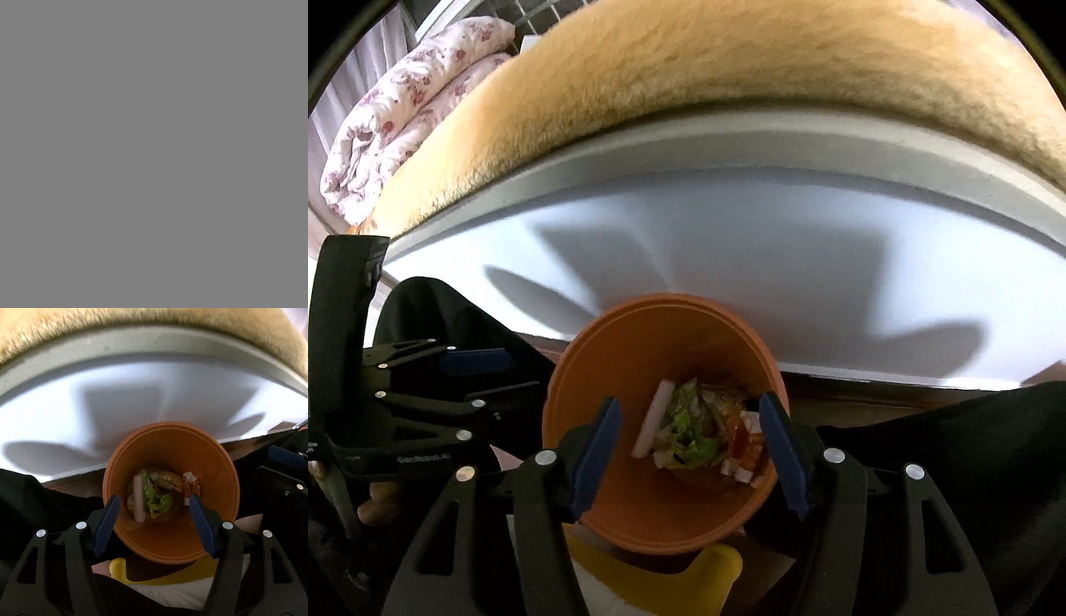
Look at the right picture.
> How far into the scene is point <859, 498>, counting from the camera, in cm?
5.6 centimetres
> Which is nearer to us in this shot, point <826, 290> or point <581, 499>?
point <581, 499>
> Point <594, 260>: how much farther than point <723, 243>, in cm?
5.8 centimetres
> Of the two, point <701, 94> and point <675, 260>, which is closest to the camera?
point <701, 94>
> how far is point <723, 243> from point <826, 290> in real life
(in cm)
9.3 centimetres
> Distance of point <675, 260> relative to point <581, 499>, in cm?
18.8 centimetres
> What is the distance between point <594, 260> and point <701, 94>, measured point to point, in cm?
19.6 centimetres
